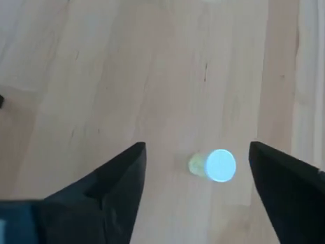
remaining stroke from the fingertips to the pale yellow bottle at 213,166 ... 2.4 inches
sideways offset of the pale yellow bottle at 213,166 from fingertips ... right: 0.8 inches
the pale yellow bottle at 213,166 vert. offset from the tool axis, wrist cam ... down: 1.8 inches
